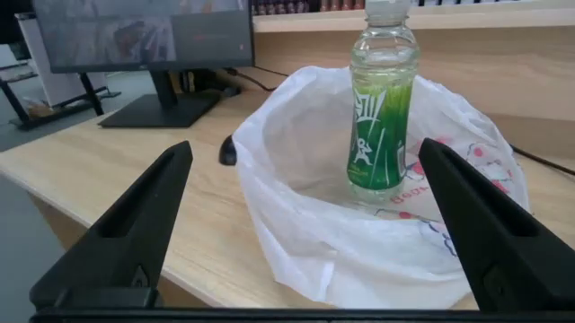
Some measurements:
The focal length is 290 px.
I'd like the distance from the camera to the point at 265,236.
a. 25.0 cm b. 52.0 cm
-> a. 25.0 cm
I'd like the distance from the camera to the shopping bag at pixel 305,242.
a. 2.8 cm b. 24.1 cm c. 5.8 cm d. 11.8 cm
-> b. 24.1 cm
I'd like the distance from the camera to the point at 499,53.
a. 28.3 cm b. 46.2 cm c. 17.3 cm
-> b. 46.2 cm
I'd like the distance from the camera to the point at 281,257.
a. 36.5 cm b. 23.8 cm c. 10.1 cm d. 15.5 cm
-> b. 23.8 cm
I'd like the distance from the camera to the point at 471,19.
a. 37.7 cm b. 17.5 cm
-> a. 37.7 cm
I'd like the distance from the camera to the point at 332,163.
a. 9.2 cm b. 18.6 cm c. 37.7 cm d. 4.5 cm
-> c. 37.7 cm
